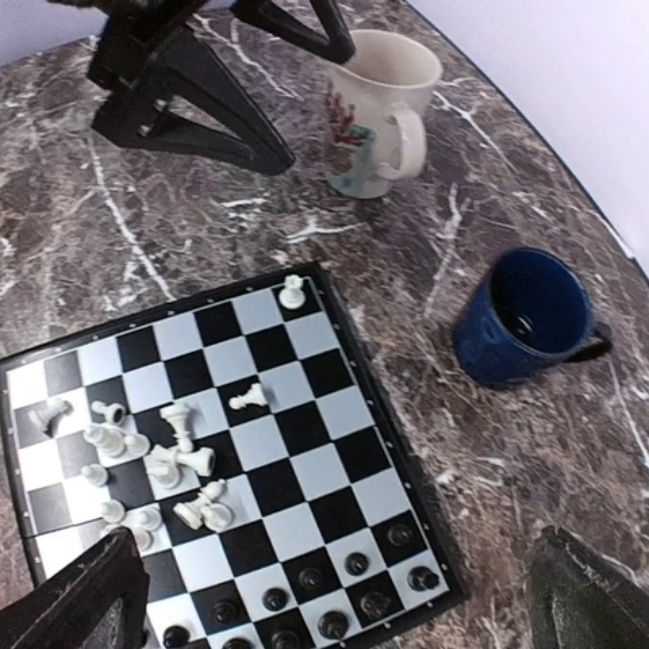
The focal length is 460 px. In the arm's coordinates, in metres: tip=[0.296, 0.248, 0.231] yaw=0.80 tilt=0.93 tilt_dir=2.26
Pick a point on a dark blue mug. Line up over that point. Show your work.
Dark blue mug: pixel (526, 321)
Going straight down, the gripper lands at: (292, 552)
Gap right in the image ≈ 0.189 m
Gap up in the image ≈ 0.175 m
Image right, in the arm's axes = (cos(yaw), sin(yaw)) = (cos(0.80), sin(0.80)) = (0.697, 0.717)
Image up, in the arm's axes = (-sin(yaw), cos(yaw)) = (-0.717, 0.697)
Move = gap right * image right + gap up * image up = 0.189 * (0.697, 0.717) + 0.175 * (-0.717, 0.697) = (0.006, 0.257) m
New position = tip + move = (0.296, 0.248) + (0.006, 0.257) = (0.302, 0.505) m
Distance to move = sqrt(0.006^2 + 0.257^2) = 0.257 m
Already lined up (within 0.02 m)? 0.257 >= 0.02, so no
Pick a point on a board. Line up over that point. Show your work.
Board: pixel (315, 465)
Going straight down, the gripper lands at: (292, 552)
Gap right in the image ≈ 0.014 m
Gap up in the image ≈ 0.058 m
Image right, in the arm's axes = (cos(yaw), sin(yaw)) = (cos(0.80), sin(0.80)) = (0.697, 0.717)
Image up, in the arm's axes = (-sin(yaw), cos(yaw)) = (-0.717, 0.697)
Move = gap right * image right + gap up * image up = 0.014 * (0.697, 0.717) + 0.058 * (-0.717, 0.697) = (-0.032, 0.050) m
New position = tip + move = (0.296, 0.248) + (-0.032, 0.050) = (0.264, 0.298) m
Distance to move = sqrt((-0.032)^2 + 0.050^2) = 0.059 m
Already lined up (within 0.02 m)? 0.059 >= 0.02, so no
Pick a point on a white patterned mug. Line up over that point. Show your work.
White patterned mug: pixel (379, 93)
Going straight down, the gripper lands at: (292, 552)
Gap right in the image ≈ 0.045 m
Gap up in the image ≈ 0.297 m
Image right, in the arm's axes = (cos(yaw), sin(yaw)) = (cos(0.80), sin(0.80)) = (0.697, 0.717)
Image up, in the arm's axes = (-sin(yaw), cos(yaw)) = (-0.717, 0.697)
Move = gap right * image right + gap up * image up = 0.045 * (0.697, 0.717) + 0.297 * (-0.717, 0.697) = (-0.182, 0.239) m
New position = tip + move = (0.296, 0.248) + (-0.182, 0.239) = (0.114, 0.487) m
Distance to move = sqrt((-0.182)^2 + 0.239^2) = 0.300 m
Already lined up (within 0.02 m)? 0.300 >= 0.02, so no
